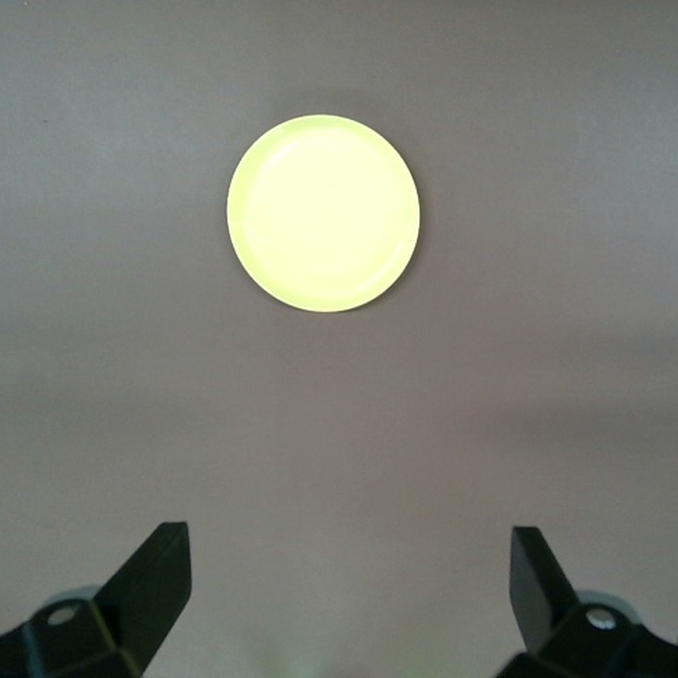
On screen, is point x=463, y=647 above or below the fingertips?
below
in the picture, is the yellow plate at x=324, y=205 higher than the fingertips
yes
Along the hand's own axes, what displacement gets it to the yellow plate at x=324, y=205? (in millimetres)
52 millimetres left, 149 millimetres up, 394 millimetres forward
